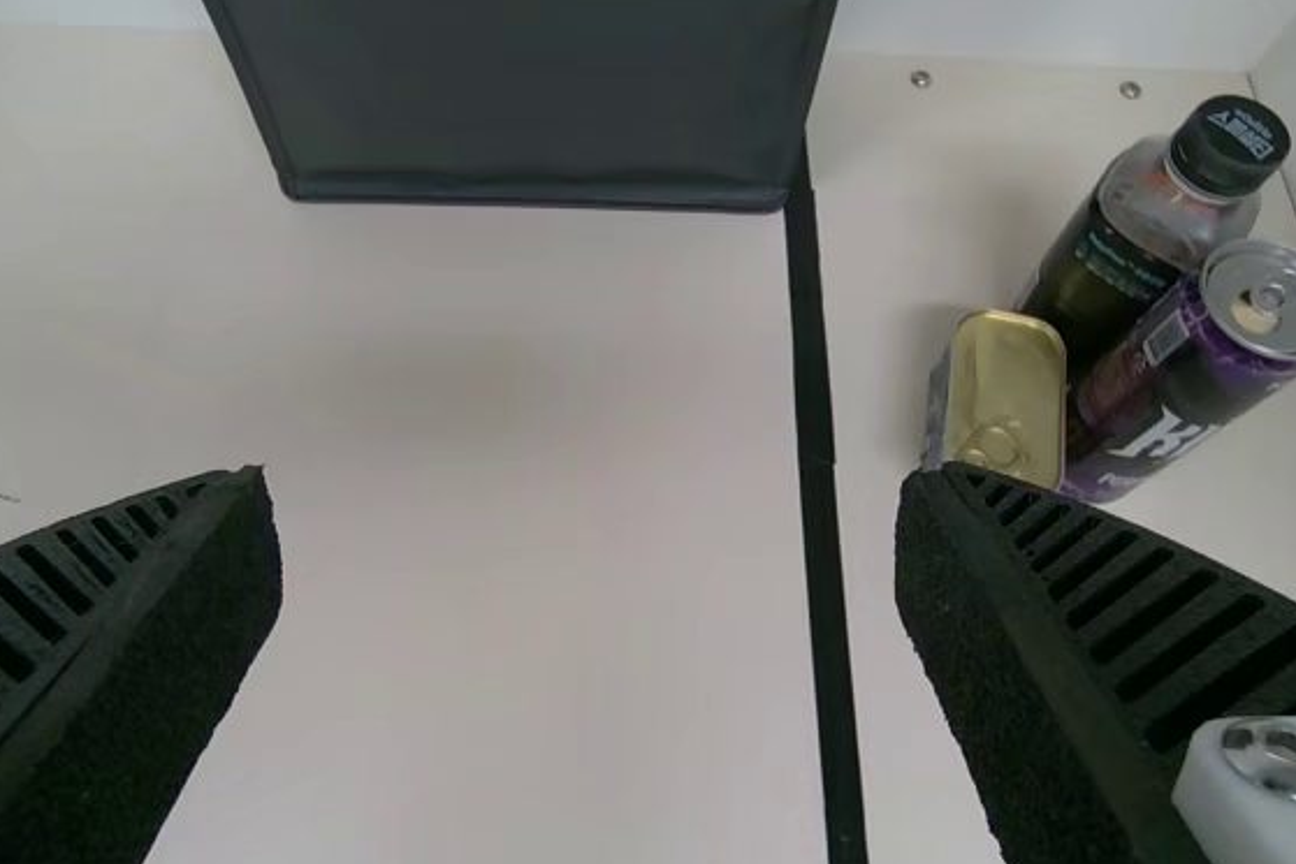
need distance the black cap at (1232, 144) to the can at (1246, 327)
As the crow flies, the black cap at (1232, 144) to the can at (1246, 327) is 7.7 cm.
